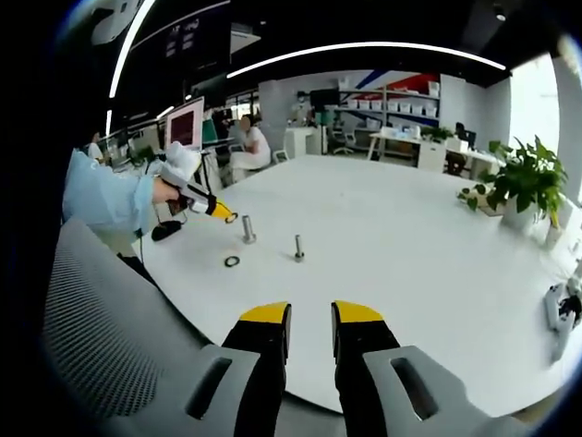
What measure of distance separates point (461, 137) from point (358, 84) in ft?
11.229

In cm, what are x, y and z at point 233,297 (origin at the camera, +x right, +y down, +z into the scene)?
(-10.6, 14.1, 32.2)

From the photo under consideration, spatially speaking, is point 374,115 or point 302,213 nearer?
point 302,213

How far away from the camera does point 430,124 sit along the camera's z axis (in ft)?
11.668

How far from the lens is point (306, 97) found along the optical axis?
481.1 centimetres

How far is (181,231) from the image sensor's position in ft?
1.760

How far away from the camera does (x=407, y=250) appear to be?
0.378 m

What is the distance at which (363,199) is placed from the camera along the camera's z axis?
24.65 inches

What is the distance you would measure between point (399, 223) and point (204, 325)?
519 millimetres

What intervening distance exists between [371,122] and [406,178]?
15.225 feet

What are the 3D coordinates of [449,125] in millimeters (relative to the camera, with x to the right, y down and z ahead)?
(3855, -2312, 3189)

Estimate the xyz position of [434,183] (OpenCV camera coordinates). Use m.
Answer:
(0.684, -0.168, 0.738)

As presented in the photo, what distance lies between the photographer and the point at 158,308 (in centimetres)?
28.8

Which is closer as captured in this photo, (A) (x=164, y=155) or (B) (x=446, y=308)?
(B) (x=446, y=308)

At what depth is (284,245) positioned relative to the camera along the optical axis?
447 mm

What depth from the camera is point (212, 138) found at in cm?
179.8

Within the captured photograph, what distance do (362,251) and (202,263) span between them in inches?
14.08

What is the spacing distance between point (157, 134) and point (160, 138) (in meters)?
0.157

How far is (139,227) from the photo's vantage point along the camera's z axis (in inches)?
11.84

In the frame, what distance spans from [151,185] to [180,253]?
0.685 ft

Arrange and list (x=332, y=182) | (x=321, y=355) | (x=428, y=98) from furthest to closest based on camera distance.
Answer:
(x=428, y=98) → (x=332, y=182) → (x=321, y=355)

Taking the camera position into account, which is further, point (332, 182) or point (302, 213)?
point (332, 182)

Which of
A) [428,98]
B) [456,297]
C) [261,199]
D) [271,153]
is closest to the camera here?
[456,297]
